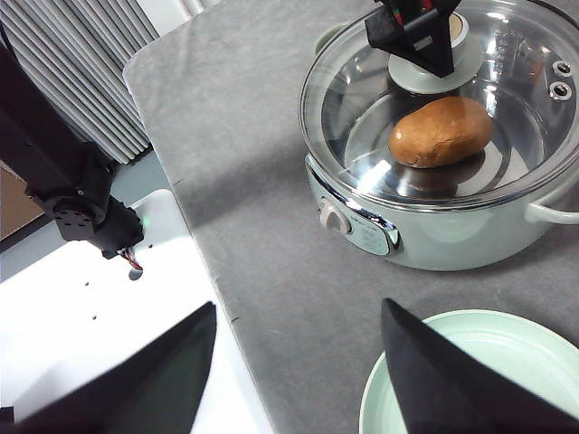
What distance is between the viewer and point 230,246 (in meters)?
0.494

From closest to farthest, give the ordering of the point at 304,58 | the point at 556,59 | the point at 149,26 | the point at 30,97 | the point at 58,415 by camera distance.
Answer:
the point at 58,415 < the point at 556,59 < the point at 30,97 < the point at 304,58 < the point at 149,26

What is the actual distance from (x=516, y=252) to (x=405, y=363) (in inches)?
12.40

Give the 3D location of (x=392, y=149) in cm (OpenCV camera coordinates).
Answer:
(9.3, -6.5, 40.1)

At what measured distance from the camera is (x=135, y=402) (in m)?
0.074

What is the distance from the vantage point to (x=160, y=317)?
1.553 ft

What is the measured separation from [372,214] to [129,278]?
33.4 centimetres

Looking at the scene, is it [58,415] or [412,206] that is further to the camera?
[412,206]

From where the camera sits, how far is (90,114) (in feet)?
5.188

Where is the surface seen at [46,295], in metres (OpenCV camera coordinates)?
(-0.328, 0.104, 0.538)

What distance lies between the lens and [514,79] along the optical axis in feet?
1.252

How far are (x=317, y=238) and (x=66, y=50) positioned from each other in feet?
4.341

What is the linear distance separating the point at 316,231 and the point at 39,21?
1.286m

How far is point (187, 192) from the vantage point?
55.3cm

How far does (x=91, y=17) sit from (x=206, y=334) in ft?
4.979

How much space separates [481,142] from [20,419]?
0.579m

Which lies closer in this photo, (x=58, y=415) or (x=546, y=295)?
(x=58, y=415)

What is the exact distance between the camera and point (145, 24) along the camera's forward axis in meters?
1.400

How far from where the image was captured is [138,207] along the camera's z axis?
56.5cm

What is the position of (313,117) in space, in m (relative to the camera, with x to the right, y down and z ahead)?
(0.015, -0.092, 0.386)

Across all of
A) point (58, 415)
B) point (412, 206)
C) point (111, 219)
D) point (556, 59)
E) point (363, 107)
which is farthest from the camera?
point (111, 219)

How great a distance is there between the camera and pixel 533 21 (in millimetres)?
350
